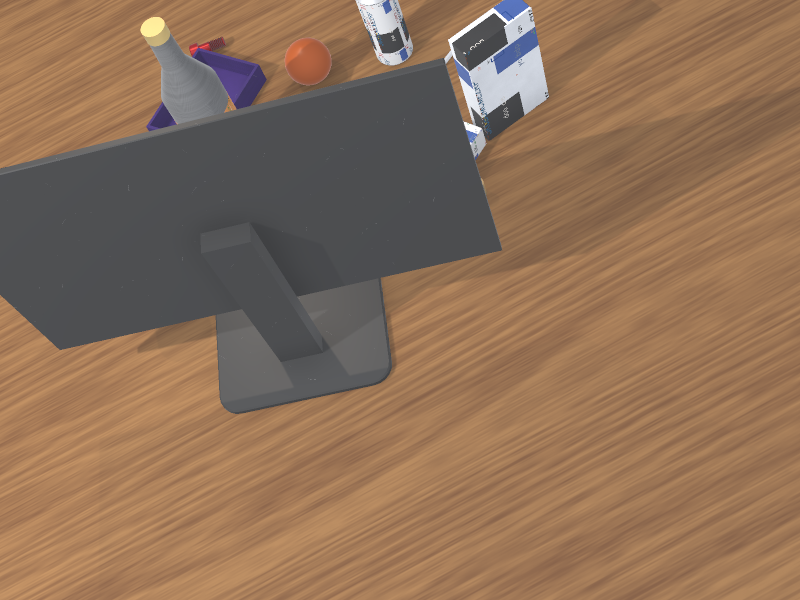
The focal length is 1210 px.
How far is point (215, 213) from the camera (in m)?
1.26
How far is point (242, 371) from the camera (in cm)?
150.9
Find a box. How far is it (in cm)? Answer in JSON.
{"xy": [500, 66], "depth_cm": 150.4}
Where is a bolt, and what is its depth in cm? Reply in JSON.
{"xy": [208, 45], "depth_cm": 177.3}
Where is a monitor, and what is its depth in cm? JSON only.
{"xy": [253, 230], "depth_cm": 128.6}
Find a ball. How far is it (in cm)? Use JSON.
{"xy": [308, 61], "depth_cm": 166.3}
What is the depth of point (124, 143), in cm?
114.4
